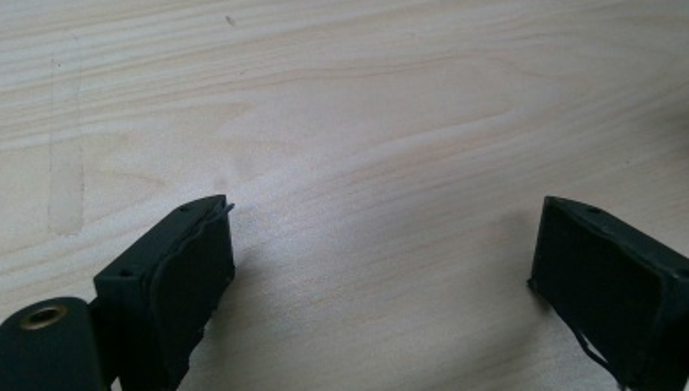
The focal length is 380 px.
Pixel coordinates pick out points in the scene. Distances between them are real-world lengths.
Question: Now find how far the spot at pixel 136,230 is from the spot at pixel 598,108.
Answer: 15.5 cm

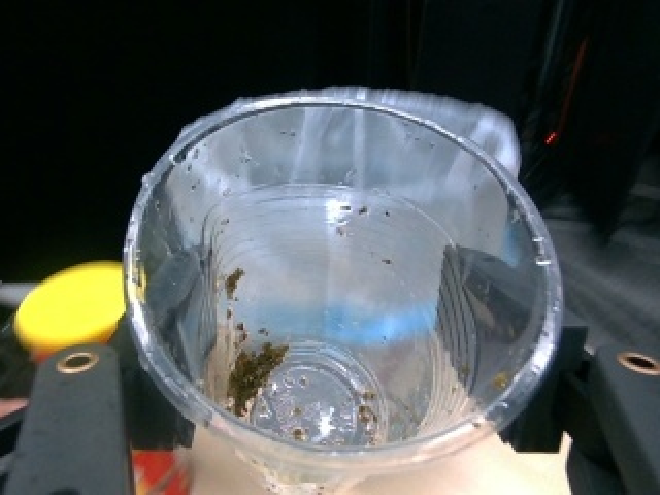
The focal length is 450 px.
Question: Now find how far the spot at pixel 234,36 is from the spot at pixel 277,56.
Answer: 19.3 cm

